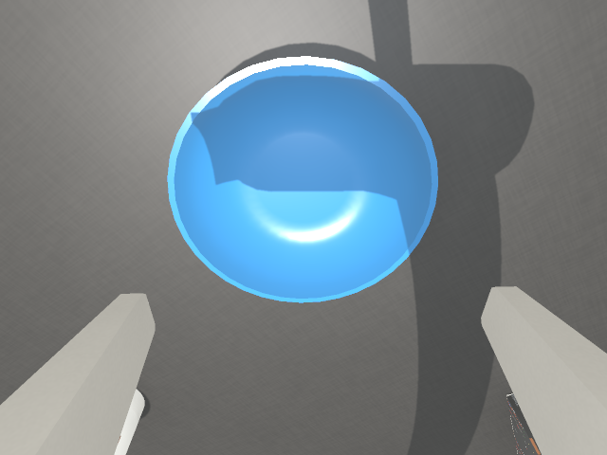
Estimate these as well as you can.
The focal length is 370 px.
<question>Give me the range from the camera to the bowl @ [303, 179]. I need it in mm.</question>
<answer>I'd say 198 millimeters.</answer>
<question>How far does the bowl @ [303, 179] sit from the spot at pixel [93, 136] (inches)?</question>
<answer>Roughly 4.3 inches in a straight line.</answer>
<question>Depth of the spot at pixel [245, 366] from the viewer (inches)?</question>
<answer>11.0 inches or so.</answer>
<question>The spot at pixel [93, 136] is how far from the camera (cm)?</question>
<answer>Its depth is about 18.9 centimeters.</answer>
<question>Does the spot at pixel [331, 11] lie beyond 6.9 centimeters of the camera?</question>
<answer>Yes</answer>
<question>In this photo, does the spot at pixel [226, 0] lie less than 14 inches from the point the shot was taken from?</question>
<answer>Yes</answer>
